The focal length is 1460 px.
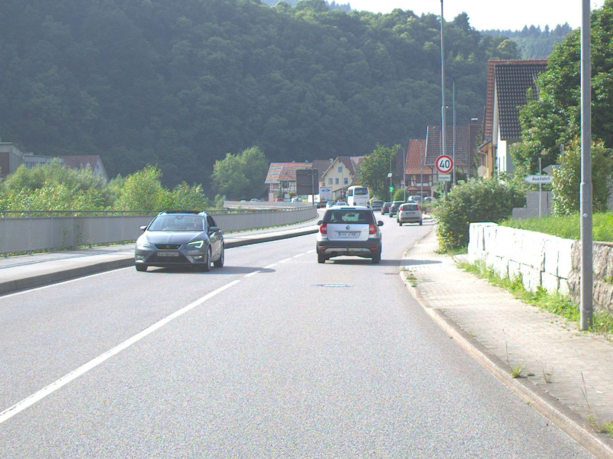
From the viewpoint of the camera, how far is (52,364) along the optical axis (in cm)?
1430

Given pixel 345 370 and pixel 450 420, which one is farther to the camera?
pixel 345 370

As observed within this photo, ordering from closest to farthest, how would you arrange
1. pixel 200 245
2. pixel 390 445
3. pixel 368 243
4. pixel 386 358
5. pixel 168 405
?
pixel 390 445 < pixel 168 405 < pixel 386 358 < pixel 200 245 < pixel 368 243

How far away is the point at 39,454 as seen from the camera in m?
9.15

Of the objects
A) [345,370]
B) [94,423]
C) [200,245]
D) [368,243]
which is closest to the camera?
[94,423]

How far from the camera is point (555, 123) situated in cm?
4740

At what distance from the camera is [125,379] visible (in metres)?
13.1

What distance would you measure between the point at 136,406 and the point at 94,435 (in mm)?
1412

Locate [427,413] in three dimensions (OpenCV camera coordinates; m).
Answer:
(0.91, 1.39, 11.08)

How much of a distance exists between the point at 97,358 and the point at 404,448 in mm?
5708

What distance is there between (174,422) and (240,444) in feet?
3.83

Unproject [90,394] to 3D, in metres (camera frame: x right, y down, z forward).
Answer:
(-1.77, 1.35, 12.02)

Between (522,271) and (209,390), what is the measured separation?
1487 cm

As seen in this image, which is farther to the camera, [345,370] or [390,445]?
[345,370]

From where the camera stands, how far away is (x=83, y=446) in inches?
374

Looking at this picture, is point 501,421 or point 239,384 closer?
point 501,421

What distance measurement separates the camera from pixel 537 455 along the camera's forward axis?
30.5 feet

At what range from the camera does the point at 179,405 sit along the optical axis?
11.5 meters

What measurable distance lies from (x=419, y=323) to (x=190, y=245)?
1599 cm

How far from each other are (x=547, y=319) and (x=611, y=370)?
19.1ft

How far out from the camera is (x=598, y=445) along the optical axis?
30.6ft

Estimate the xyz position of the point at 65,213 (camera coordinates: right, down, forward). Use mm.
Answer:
(-7015, -469, 42681)

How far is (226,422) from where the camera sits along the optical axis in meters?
10.6
